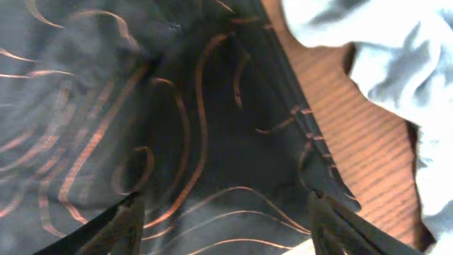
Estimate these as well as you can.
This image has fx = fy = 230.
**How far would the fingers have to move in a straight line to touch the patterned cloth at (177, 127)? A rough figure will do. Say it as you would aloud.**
Five centimetres.

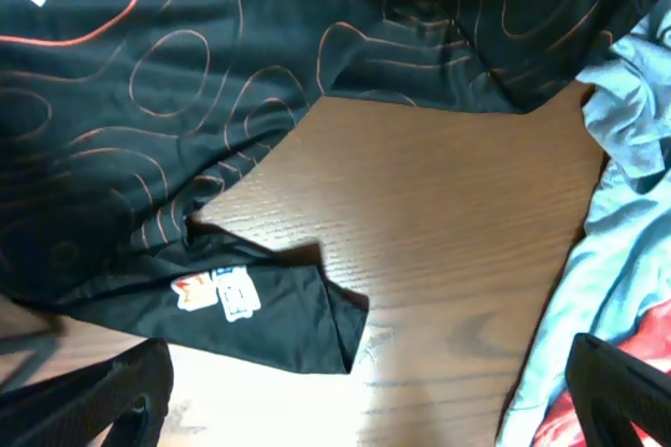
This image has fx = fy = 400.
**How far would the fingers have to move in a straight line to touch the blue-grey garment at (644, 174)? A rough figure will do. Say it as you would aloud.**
Twenty-six centimetres.

